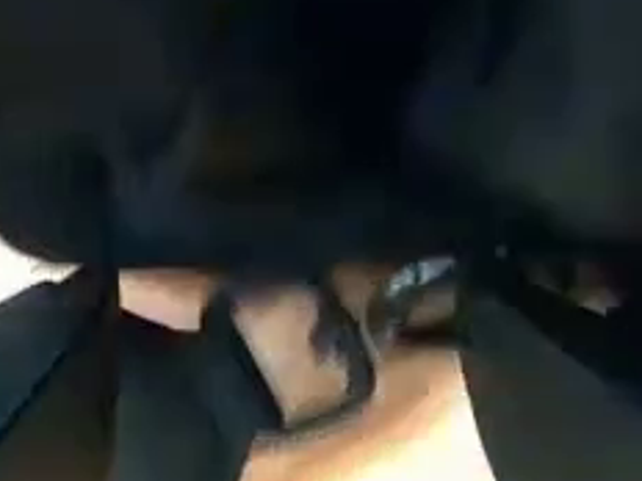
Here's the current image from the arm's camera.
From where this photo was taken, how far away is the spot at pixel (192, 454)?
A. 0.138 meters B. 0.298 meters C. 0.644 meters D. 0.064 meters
A. 0.138 meters
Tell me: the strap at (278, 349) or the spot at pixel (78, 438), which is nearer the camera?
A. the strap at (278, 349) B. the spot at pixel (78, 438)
B. the spot at pixel (78, 438)
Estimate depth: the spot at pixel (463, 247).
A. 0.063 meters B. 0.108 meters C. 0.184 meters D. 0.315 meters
B. 0.108 meters
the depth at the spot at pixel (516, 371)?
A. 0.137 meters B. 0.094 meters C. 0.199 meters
B. 0.094 meters
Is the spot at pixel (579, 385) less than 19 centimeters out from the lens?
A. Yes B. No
A. Yes
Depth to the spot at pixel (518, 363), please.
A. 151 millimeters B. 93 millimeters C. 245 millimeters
B. 93 millimeters
